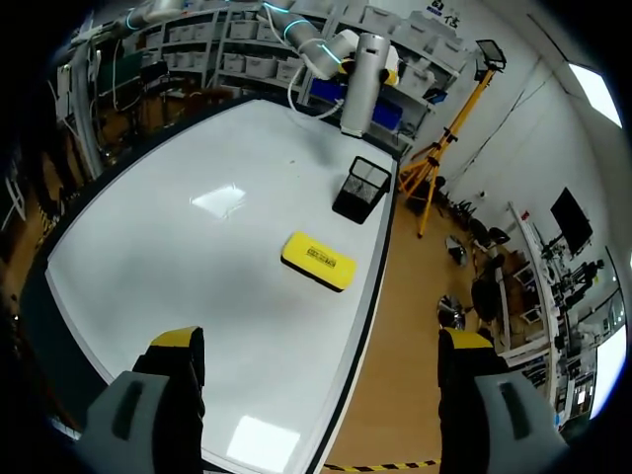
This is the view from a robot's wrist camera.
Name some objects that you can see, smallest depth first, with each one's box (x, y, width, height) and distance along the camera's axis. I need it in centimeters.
1. yellow whiteboard eraser: [281, 232, 75, 60], 30.7 cm
2. black mesh pen holder: [333, 156, 58, 68], 34.1 cm
3. white storage bin: [396, 60, 39, 39], 120.1 cm
4. white storage bin: [276, 61, 28, 23], 149.9 cm
5. yellow tripod: [398, 40, 108, 198], 157.5 cm

